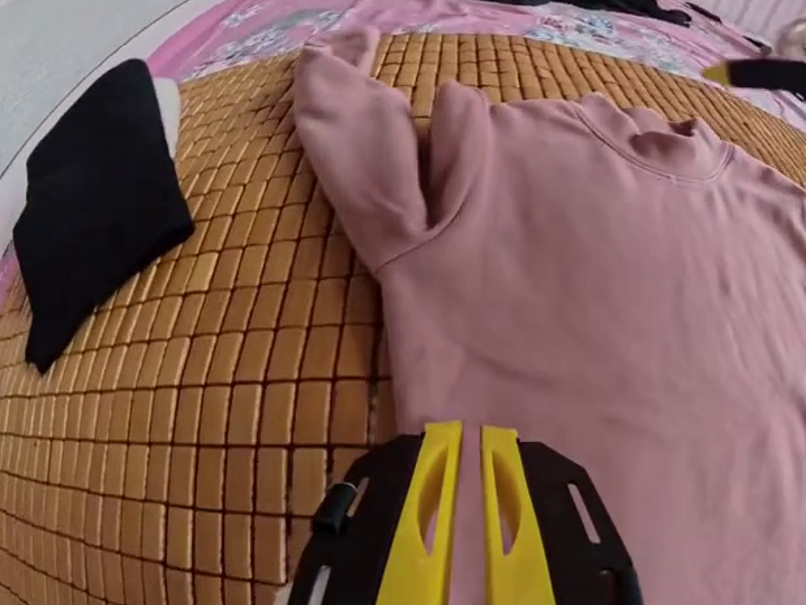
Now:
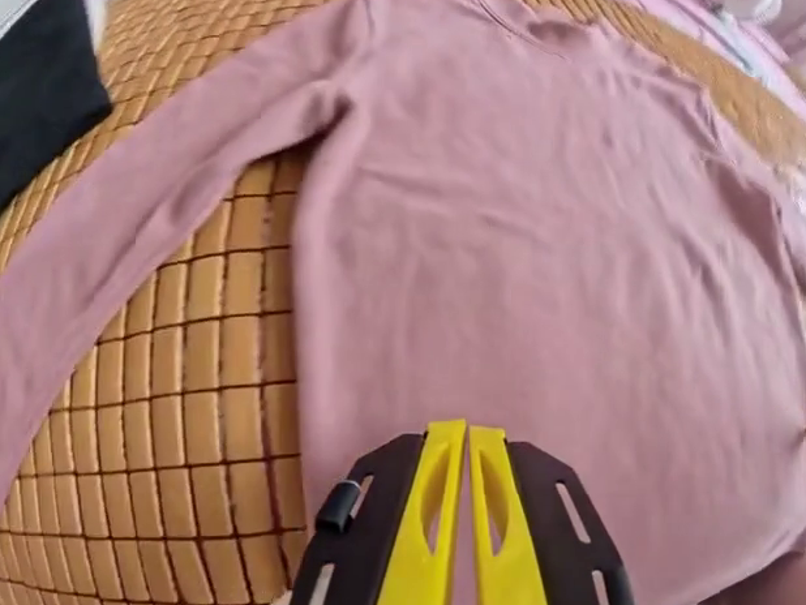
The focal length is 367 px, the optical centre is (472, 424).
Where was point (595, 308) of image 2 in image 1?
[711, 506]
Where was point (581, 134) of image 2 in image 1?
[698, 283]
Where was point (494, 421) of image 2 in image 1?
out of view
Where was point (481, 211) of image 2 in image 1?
[602, 403]
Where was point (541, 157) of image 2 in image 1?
[662, 322]
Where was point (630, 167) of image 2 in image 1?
[748, 318]
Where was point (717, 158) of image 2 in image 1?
out of view
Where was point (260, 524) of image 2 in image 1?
out of view
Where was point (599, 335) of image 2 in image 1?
[712, 537]
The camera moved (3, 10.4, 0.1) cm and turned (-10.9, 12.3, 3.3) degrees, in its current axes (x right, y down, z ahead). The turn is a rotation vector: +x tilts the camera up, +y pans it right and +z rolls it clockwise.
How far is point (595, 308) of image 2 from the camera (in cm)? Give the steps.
Same point in image 1: (711, 506)
Lens distortion: too large to triangulate
Depth ~ 29.9 cm
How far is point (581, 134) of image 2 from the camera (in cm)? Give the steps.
Same point in image 1: (698, 283)
Lens distortion: too large to triangulate
Depth ~ 32.0 cm
